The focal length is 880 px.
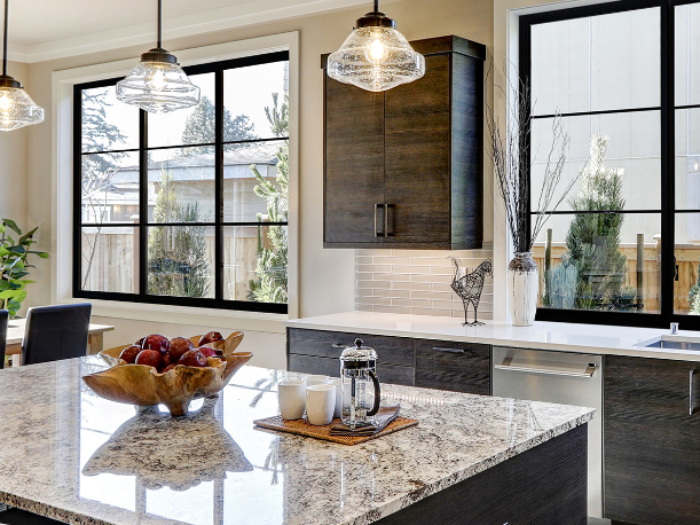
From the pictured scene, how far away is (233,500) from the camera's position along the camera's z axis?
1527mm

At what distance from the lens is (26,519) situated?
1.96 metres

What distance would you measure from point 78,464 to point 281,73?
4097 millimetres

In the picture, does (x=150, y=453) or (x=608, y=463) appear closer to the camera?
(x=150, y=453)

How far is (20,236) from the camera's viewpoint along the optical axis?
6.61m

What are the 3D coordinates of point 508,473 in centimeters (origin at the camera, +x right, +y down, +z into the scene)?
(35, 47, 201)

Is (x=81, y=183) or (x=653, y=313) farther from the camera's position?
(x=81, y=183)

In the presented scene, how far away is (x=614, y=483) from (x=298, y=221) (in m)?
2.39

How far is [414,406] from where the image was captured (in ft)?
7.93

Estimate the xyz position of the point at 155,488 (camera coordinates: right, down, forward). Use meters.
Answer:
(-0.36, 0.42, 1.58)

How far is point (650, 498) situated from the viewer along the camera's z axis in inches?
148

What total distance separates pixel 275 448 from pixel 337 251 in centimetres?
332

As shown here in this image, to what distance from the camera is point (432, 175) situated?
4.44m

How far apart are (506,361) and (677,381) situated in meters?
0.70

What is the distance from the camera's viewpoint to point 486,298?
475 cm

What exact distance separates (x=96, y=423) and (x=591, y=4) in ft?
11.2

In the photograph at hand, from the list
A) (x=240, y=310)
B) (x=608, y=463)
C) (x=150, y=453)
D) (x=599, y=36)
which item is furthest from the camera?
(x=240, y=310)

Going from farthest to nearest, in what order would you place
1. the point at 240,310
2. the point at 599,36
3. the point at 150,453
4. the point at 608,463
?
the point at 240,310, the point at 599,36, the point at 608,463, the point at 150,453

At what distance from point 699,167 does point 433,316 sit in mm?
1490

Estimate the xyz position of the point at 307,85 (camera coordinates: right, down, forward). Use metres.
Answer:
(-0.26, -1.07, 5.28)

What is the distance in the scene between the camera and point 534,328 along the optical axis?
4.38 metres

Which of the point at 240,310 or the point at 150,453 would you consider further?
the point at 240,310

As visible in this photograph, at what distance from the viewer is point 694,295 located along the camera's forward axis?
14.1ft
